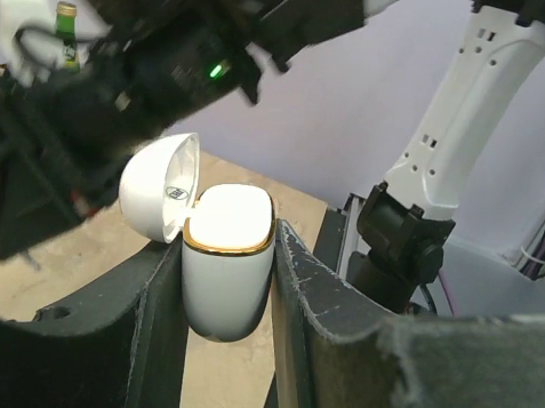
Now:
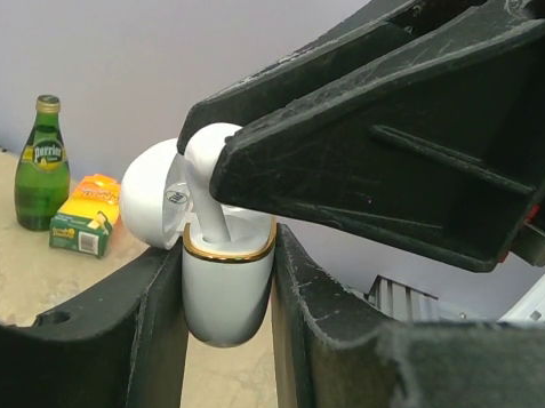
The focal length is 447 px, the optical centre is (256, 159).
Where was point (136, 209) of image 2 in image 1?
moved
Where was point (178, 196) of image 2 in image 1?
moved
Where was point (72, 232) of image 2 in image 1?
hidden
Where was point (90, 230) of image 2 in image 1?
hidden
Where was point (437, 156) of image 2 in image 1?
out of view
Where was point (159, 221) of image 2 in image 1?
moved
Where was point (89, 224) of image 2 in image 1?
hidden
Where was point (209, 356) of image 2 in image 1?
hidden
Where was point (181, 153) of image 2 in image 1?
moved
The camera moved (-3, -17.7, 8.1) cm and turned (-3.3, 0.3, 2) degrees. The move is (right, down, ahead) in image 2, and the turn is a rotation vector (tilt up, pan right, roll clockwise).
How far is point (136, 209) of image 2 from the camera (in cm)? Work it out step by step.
Same point in image 1: it moved, so can't triangulate
Depth by eye: about 10.1 cm
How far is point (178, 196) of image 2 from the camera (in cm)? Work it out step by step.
Same point in image 1: it moved, so can't triangulate
Depth by eye: about 11.0 cm
